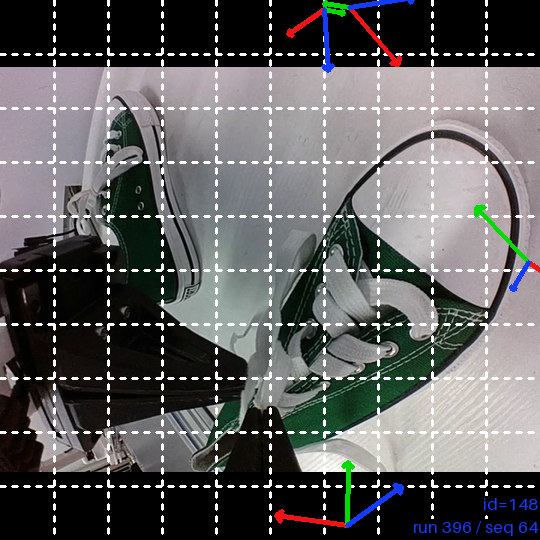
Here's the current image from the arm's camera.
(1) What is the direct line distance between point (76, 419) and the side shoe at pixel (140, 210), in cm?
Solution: 19.0 cm
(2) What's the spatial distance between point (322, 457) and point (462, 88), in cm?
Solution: 25.4 cm
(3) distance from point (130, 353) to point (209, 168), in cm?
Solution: 17.1 cm
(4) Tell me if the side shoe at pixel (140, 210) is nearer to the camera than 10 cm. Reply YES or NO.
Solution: NO
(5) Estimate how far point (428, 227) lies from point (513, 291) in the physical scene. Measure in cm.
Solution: 6.4 cm
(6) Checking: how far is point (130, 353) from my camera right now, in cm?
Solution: 10.3 cm
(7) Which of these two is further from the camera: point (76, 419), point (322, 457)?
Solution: point (322, 457)
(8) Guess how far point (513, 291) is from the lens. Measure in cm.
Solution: 9.9 cm
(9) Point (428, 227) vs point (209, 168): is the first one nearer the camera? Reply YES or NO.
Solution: YES
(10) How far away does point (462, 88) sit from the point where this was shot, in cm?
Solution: 9.8 cm
